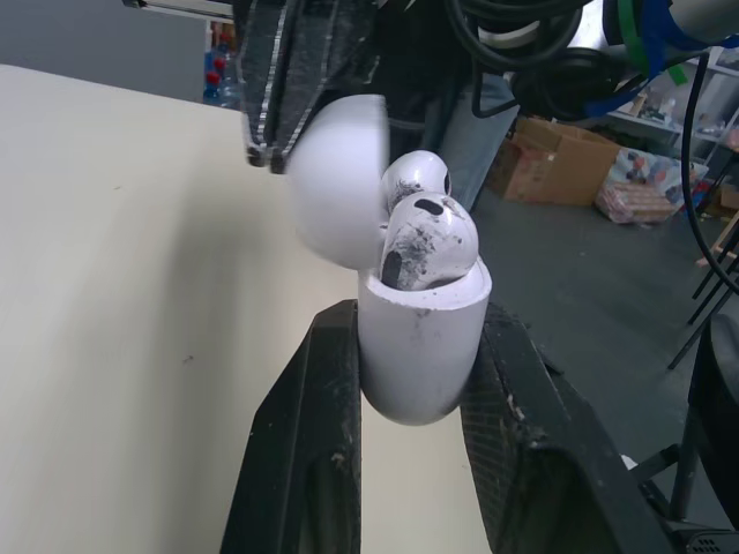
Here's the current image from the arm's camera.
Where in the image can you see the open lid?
(334, 184)
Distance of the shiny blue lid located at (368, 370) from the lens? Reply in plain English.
I can't find the shiny blue lid in this picture.
